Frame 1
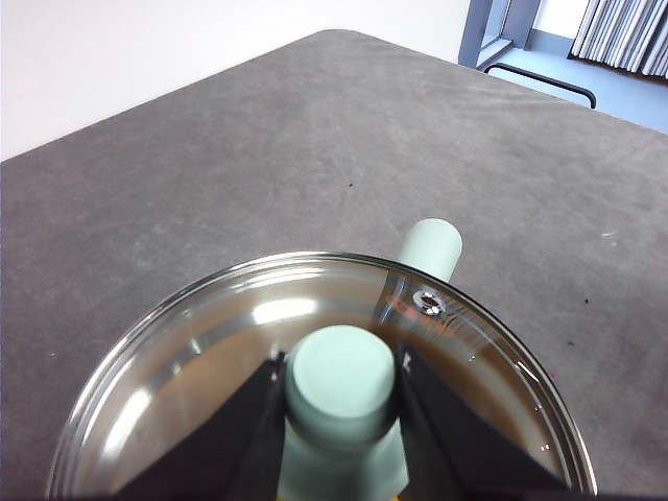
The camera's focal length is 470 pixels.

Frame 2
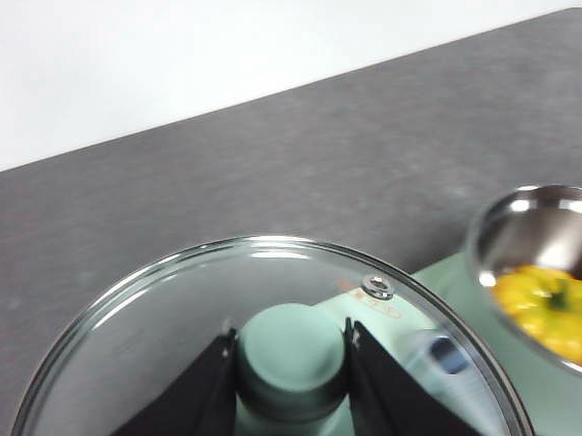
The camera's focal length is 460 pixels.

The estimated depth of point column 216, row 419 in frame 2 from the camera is 0.09 m.
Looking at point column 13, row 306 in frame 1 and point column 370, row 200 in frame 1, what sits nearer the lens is point column 13, row 306 in frame 1.
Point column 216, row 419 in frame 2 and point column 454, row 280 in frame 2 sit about 0.29 m from each other.
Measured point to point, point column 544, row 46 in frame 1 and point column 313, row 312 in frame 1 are 3.37 m apart.
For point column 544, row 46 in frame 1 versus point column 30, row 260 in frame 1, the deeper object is point column 544, row 46 in frame 1.
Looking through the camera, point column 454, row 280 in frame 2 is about 0.34 m away.
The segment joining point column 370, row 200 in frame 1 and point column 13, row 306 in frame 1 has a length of 0.31 m.
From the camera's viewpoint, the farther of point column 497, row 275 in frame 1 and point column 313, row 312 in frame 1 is point column 497, row 275 in frame 1.
